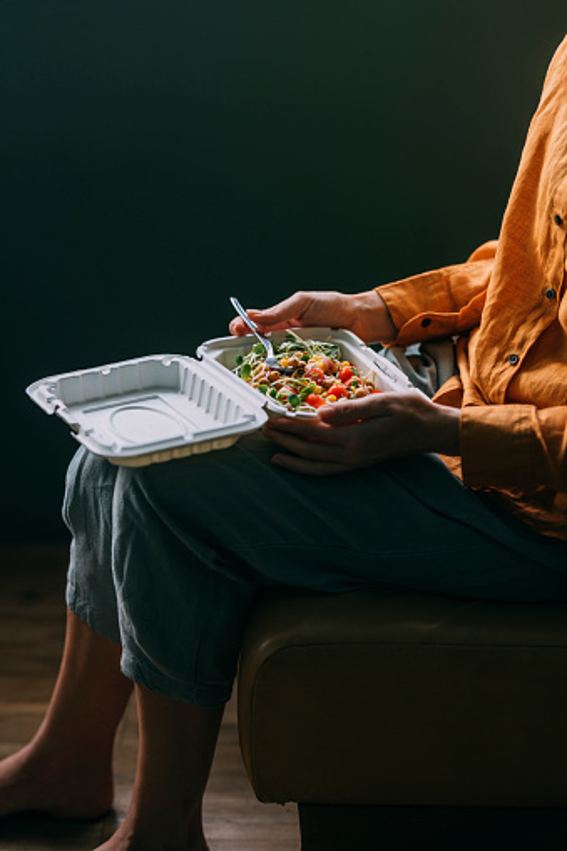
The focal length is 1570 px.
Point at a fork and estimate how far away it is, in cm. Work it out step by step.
Pixel: (261, 340)
Edges: (231, 296), (285, 373)
Size in the image = sqrt((285 - 231)^2 + (373 - 296)^2) = 94 px
Physical size: about 11.4 cm
Distance = focal length * physical size / size in the image = 1570 * 11.4 / 94 = 190.4 cm
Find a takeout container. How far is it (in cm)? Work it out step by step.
Pixel: (181, 398)
Edges: (47, 412), (392, 365)
Size in the image = sqrt((392 - 47)^2 + (412 - 365)^2) = 348 px
Physical size: about 41.0 cm
Distance = focal length * physical size / size in the image = 1570 * 41.0 / 348 = 185.0 cm
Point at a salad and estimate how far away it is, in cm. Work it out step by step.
Pixel: (306, 373)
Edges: (236, 365), (378, 390)
Size in the image = sqrt((378 - 236)^2 + (390 - 365)^2) = 144 px
Physical size: about 17.3 cm
Distance = focal length * physical size / size in the image = 1570 * 17.3 / 144 = 188.6 cm
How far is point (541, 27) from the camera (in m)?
2.46
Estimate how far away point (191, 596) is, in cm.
175.5
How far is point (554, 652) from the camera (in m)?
1.69
